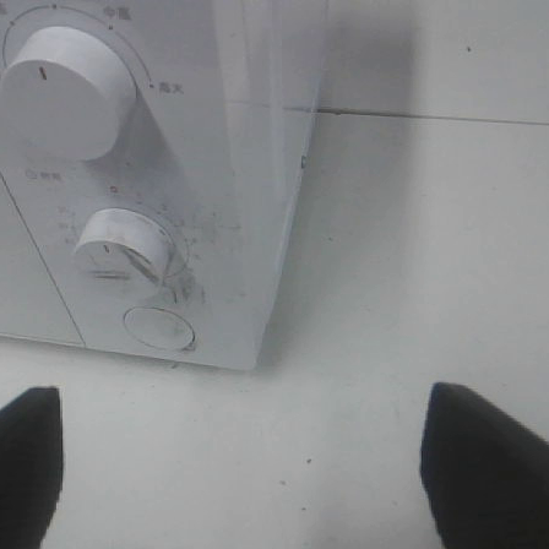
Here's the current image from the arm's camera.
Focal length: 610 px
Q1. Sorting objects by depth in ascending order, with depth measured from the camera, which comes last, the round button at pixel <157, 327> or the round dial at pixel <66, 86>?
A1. the round button

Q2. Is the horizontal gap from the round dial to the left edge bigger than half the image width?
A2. no

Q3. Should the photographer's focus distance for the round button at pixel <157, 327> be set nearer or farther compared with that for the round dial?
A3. farther

